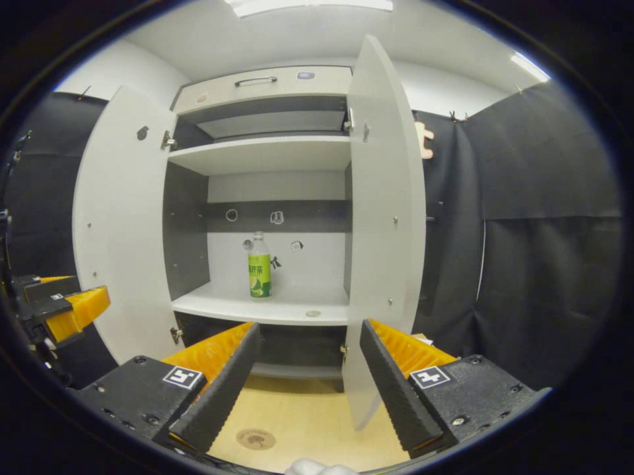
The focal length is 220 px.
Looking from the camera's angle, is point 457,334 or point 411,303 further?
point 457,334

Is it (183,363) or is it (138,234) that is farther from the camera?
(138,234)

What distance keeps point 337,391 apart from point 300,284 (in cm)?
45.6

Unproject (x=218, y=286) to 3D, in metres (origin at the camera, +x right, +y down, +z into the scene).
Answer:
(-0.344, 0.196, 0.669)

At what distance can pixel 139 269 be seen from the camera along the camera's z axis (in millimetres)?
331

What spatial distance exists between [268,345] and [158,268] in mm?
462

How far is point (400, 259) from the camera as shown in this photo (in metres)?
0.205

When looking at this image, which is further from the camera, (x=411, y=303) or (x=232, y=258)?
(x=232, y=258)

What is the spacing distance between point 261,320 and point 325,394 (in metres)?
0.381

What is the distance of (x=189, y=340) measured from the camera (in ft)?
1.621

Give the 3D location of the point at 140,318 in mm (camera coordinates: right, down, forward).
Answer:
(-384, 201, 306)

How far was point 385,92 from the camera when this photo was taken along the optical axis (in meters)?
0.192

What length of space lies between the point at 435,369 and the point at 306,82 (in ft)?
2.022

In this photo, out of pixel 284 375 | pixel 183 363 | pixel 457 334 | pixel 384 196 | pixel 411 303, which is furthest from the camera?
pixel 457 334

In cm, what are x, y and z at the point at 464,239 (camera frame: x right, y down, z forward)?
(79.3, 0.5, 93.5)

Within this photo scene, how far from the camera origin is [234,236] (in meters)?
0.719

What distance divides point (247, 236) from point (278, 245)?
0.389ft

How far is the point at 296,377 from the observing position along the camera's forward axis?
49.2 cm

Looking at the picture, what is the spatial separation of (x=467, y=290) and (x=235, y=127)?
4.620ft

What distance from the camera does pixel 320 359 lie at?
1.870ft

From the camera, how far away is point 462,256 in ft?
3.100

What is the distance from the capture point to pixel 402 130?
0.578 feet

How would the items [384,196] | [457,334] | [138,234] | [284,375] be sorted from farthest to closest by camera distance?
1. [457,334]
2. [284,375]
3. [138,234]
4. [384,196]
